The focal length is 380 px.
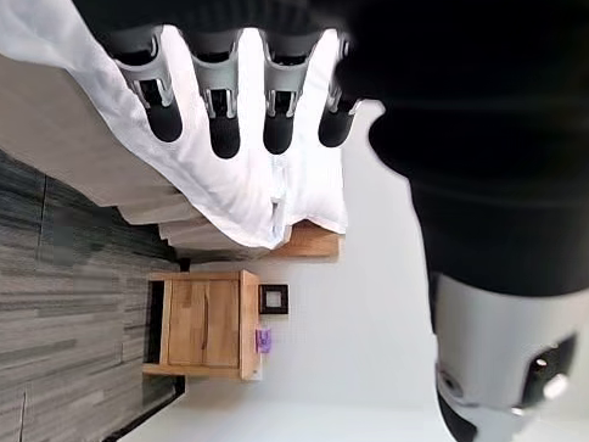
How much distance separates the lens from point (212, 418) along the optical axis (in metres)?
1.31

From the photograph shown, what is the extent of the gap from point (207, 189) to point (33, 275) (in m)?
0.55

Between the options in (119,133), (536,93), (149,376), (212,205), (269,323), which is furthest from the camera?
(269,323)

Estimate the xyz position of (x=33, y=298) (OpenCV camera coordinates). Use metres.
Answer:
(-0.624, 0.186, 0.881)

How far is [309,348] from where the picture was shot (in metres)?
1.56

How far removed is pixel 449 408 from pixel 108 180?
634 mm

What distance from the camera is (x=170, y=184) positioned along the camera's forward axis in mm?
663

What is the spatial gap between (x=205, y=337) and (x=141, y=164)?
896 millimetres

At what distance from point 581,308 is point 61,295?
3.671ft

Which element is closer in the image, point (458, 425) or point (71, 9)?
point (458, 425)

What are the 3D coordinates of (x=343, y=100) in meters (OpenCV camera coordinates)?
(0.020, -0.049, 0.156)

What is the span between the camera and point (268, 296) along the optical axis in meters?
1.62

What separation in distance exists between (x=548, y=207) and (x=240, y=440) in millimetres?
1288

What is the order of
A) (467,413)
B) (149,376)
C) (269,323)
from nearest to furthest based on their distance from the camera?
(467,413), (149,376), (269,323)

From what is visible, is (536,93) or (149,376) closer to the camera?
(536,93)

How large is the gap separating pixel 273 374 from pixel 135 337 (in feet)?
1.89

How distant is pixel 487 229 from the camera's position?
81mm

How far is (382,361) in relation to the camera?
59.66 inches

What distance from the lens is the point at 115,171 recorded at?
1.966ft

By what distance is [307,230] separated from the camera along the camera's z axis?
164.2 cm

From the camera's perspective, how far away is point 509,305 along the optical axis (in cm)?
9.5

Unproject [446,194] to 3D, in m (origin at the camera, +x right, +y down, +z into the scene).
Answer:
(0.031, -0.006, 0.081)
